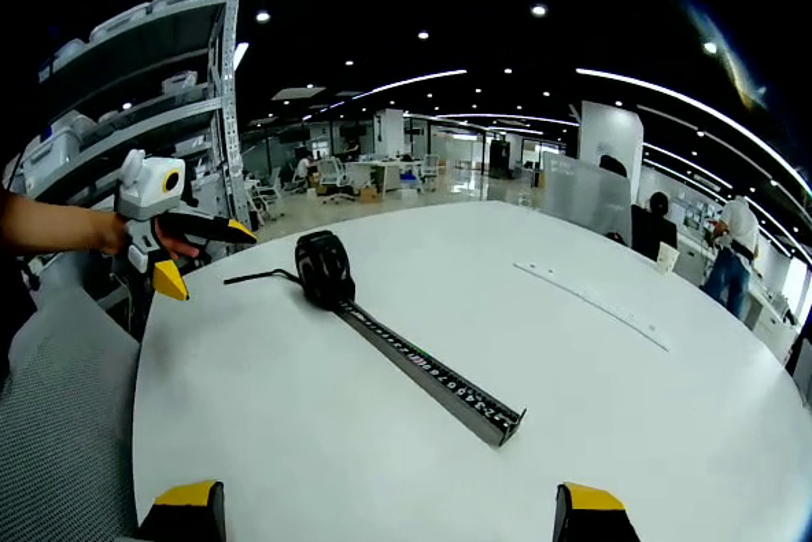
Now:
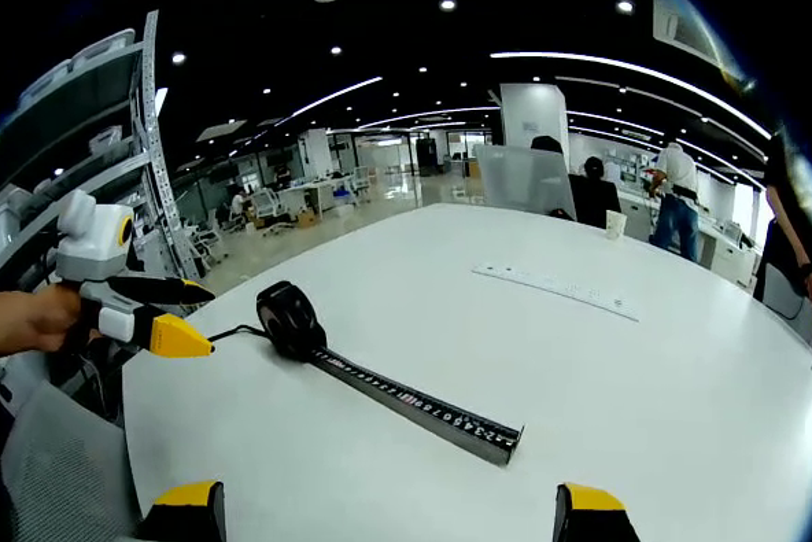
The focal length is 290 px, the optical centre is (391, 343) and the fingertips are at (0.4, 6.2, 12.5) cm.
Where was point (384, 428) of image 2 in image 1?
[390, 386]
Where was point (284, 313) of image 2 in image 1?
[319, 257]
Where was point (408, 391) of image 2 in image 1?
[419, 354]
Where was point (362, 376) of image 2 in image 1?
[380, 332]
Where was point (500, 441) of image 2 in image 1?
[498, 420]
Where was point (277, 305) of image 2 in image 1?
[314, 249]
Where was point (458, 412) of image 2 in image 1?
[464, 383]
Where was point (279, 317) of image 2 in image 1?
[313, 262]
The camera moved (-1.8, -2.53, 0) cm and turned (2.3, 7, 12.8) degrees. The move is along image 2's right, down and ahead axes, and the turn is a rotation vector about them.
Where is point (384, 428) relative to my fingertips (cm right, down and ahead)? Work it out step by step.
Match in image 1: (390, 386)
Lens distortion: too large to triangulate
Depth by eye ≈ 23.8 cm
Right of the camera ≈ -0.6 cm
Down from the camera ≈ 7.2 cm
Offset = (right, down, depth) − fingertips = (-0.6, 7.2, 23.8) − (0.4, 6.2, 12.5) = (-1.0, 1.0, 11.3) cm
If I closed now, would that point be between the fingertips? no
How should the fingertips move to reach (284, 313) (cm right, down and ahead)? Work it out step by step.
Match in image 1: (319, 257)
Lens distortion: small
With the camera's turn undone = (319, 257) rotated by (-2.3, -7, -12.8) degrees = (264, 289)
Disparity in y = 289 − 313 = -24 px
Pixels from centre = 289 − 343 = -54 px
Depth = (focal length × move down − pixels from centre × move ahead) / disparity = (290 × (-2.53) − (-54) × 0) / (-24) = (-733.7 − 0) / (-24) = -733.7 / (-24) = 30.6 cm
Right of the camera ≈ -11.9 cm
Down from the camera ≈ -3.4 cm
Offset = (right, down, depth) − fingertips = (-11.9, -3.4, 30.6) − (0.4, 6.2, 12.5) = (-12.3, -9.6, 18.1) cm
If I closed now, would that point be between the fingertips? no
